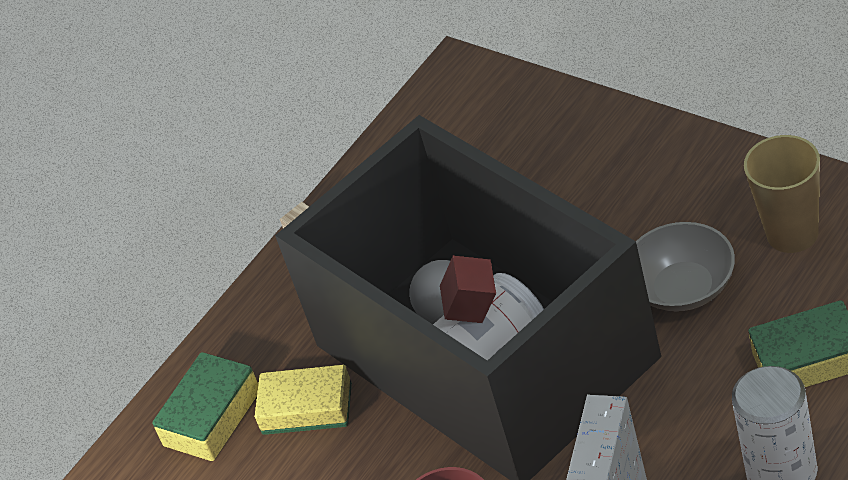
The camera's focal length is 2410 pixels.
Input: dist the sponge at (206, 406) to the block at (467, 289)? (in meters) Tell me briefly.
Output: Around 0.3 metres.
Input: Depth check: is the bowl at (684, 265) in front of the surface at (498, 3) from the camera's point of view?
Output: Yes.
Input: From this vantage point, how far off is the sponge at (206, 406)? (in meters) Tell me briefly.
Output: Depth: 2.4 metres.
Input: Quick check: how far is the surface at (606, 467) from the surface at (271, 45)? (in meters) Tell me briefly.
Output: My estimate is 1.9 metres.
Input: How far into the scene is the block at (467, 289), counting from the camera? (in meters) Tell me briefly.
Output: Estimated at 2.3 metres.
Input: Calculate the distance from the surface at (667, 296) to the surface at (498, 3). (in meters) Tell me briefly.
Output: I get 1.5 metres.
